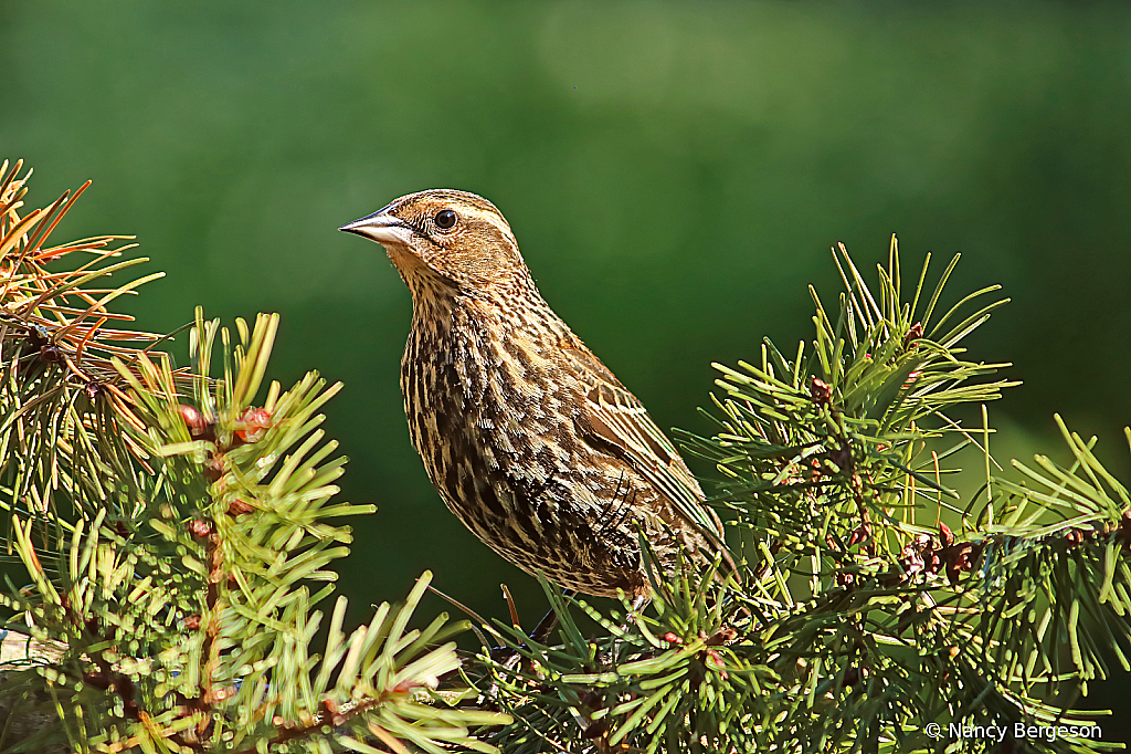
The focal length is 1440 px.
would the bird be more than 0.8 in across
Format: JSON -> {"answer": true}
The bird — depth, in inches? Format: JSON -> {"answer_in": 13.2}
